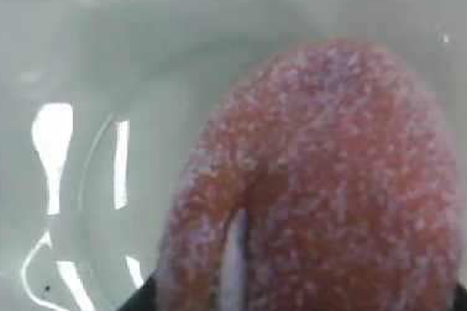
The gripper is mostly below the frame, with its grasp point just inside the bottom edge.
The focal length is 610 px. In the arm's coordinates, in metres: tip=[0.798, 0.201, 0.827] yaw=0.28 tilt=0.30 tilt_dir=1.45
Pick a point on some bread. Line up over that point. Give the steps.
Bread: at (325, 232)
Spot straight below the gripper: (300, 310)
Offset right in the picture ≈ 0.000 m
Offset up in the picture ≈ 0.021 m
Picture right, in the arm's axes = (cos(yaw), sin(yaw)) = (cos(0.28), sin(0.28)) = (0.961, 0.276)
Picture up, in the arm's axes = (-sin(yaw), cos(yaw)) = (-0.276, 0.961)
Move = offset right × picture right + offset up × picture up = 0.000 × (0.961, 0.276) + 0.021 × (-0.276, 0.961) = (-0.006, 0.020) m
Target = tip + move = (0.798, 0.201) + (-0.006, 0.020) = (0.792, 0.221) m
Distance to move = √((-0.006)² + 0.020²) = 0.021 m
Already lined up (within 0.02 m)? 0.021 ≥ 0.02, so no
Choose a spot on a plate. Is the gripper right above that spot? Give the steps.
Plate: at (42, 22)
Spot straight below the gripper: (300, 310)
Offset right in the picture ≈ -0.054 m
Offset up in the picture ≈ 0.057 m
Picture right, in the arm's axes = (cos(yaw), sin(yaw)) = (cos(0.28), sin(0.28)) = (0.961, 0.276)
Picture up, in the arm's axes = (-sin(yaw), cos(yaw)) = (-0.276, 0.961)
Move = offset right × picture right + offset up × picture up = -0.054 × (0.961, 0.276) + 0.057 × (-0.276, 0.961) = (-0.068, 0.040) m
Target = tip + move = (0.798, 0.201) + (-0.068, 0.040) = (0.730, 0.241) m
Distance to move = √((-0.068)² + 0.040²) = 0.079 m
Lined up (within 0.02 m)? 0.079 ≥ 0.02, so no
